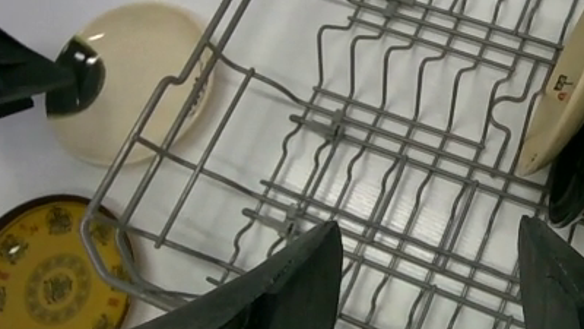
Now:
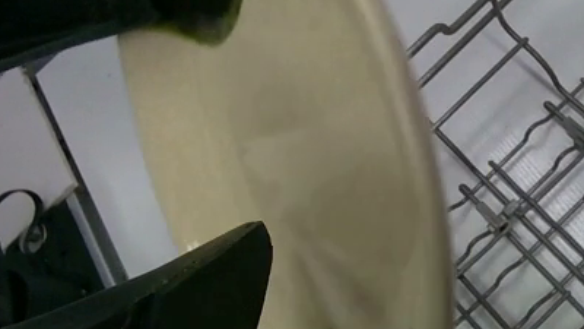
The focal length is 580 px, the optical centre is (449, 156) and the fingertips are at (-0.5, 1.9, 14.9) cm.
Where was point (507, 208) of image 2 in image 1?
[289, 212]
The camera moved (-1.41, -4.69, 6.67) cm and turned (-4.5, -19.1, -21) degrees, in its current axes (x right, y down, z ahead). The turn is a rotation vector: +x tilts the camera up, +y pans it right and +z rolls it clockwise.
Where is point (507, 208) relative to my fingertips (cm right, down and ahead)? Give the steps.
In image 1: (289, 212)
Lens distortion: small
Corrected for the turn = (289, 212) rotated by (4.5, 19.1, 21) degrees = (481, 141)
Shift in y = 141 - 208 = -67 px
Pixels from centre = 141 - 156 = -15 px
Depth = (focal length * move down - pixels from centre * move ahead) / shift = (580 * (-4.69) - (-15) * 6.67) / (-67) = (-2720.2 - (-100.05)) / (-67) = -2620.15 / (-67) = 39.1 cm
Right of the camera = (x - centre x) * depth / focal length = (507 - 449) * 39.1 / 580 = 3.9 cm
Down from the camera = (y - centre y) * depth / focal length = (208 - 156) * 39.1 / 580 = 3.5 cm
Offset = (right, down, depth) - fingertips = (3.9, 3.5, 39.1) - (-0.5, 1.9, 14.9) = (4.4, 1.6, 24.2) cm
Between the fingers? no
